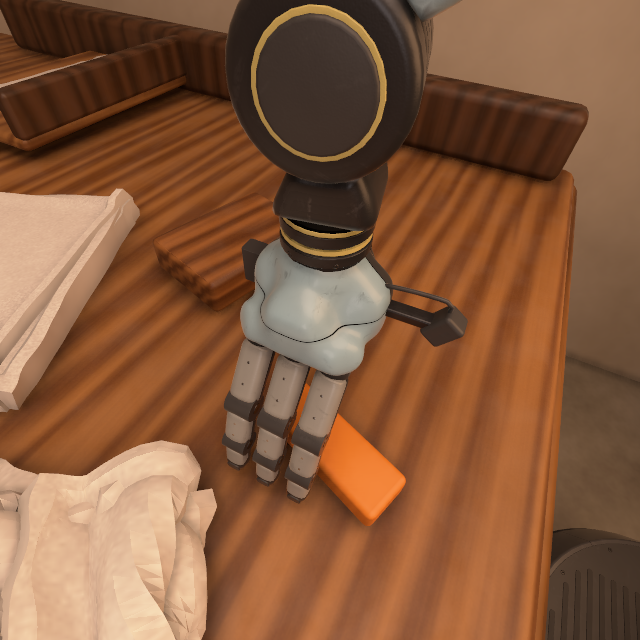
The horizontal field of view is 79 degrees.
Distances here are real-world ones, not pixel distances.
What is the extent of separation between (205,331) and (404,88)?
37.8 centimetres

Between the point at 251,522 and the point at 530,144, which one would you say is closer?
the point at 251,522

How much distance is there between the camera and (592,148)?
3.465ft

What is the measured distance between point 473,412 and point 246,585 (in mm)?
269

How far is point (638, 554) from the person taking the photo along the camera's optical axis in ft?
2.67

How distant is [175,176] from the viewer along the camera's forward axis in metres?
0.70

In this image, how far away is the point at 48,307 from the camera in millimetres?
428

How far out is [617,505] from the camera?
3.834 ft

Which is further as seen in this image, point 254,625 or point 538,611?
point 538,611

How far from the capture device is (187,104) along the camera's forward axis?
0.92 metres

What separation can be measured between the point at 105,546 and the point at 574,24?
1309 millimetres

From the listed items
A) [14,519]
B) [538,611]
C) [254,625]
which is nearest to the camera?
[14,519]

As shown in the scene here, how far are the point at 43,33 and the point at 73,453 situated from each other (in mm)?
1249

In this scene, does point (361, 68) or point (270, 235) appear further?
point (270, 235)

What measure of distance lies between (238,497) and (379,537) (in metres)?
0.13

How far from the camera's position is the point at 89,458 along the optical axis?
0.36 m

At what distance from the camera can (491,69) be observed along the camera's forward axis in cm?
104.0

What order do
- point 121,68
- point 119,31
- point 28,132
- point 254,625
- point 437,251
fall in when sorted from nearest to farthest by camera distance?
point 254,625 → point 437,251 → point 28,132 → point 121,68 → point 119,31

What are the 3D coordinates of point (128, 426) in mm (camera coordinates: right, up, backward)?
(-190, -105, -381)

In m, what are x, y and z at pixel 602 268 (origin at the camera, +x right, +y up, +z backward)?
(0.923, 0.168, -1.257)

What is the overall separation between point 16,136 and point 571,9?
1.21 meters

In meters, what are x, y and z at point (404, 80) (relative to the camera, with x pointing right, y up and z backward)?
(0.031, 0.087, -0.140)

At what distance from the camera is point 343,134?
0.16 meters
